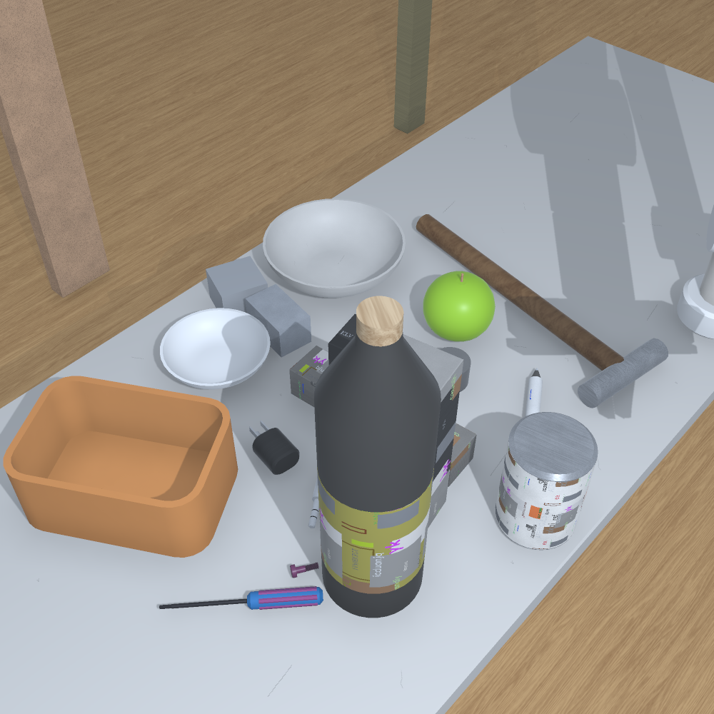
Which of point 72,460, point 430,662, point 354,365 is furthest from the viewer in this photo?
point 72,460

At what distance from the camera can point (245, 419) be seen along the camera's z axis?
0.915 m

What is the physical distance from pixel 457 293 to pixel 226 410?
279mm

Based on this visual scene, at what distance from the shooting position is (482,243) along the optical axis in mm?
1114

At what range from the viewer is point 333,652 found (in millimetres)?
742

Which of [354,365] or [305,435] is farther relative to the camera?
[305,435]

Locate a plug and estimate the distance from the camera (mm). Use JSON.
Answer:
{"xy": [275, 450], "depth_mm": 855}

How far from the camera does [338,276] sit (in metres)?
1.063

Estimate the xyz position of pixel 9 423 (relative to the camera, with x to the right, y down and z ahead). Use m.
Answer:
(-0.349, 0.066, 0.911)

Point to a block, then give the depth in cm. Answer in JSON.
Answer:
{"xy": [234, 283], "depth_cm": 99.6}

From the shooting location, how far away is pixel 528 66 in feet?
10.444

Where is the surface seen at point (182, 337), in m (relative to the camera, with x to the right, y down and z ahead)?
(-0.188, -0.021, 0.976)

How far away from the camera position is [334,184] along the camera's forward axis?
268.7 cm

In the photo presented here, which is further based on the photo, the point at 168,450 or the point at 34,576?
the point at 168,450

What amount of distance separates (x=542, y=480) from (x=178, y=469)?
1.140 feet

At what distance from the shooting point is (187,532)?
2.553 ft

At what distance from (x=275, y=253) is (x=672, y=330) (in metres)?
0.460

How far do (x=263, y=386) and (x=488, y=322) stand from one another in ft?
0.812

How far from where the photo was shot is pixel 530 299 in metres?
1.006
